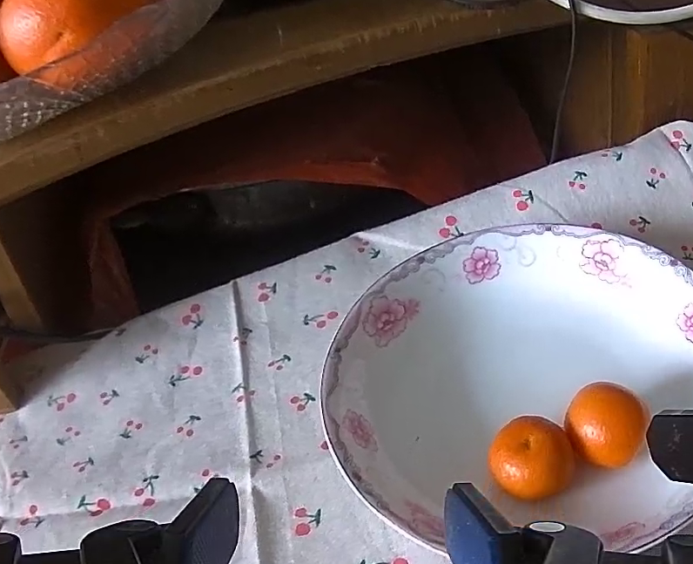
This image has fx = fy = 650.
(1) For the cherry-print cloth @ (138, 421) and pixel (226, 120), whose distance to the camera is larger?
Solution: pixel (226, 120)
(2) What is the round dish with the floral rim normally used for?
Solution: It is normally used for holding or serving food.
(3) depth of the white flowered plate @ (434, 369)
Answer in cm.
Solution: about 30.0 cm
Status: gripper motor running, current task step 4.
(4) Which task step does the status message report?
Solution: Step 4
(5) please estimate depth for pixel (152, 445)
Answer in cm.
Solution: about 31.1 cm
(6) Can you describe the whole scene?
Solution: Two small orange fruits sit in a white dish with pink flowers, which rests on a pale cloth printed with cherries. Behind it is a wooden piece of furniture with a dark opening and something reddish inside, and more orange fruit in a clear, textured container is at the top left. Dark gripper parts show along the lower and right edges.
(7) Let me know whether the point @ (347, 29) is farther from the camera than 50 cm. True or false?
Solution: false
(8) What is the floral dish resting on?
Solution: A pale cloth with a cherry print
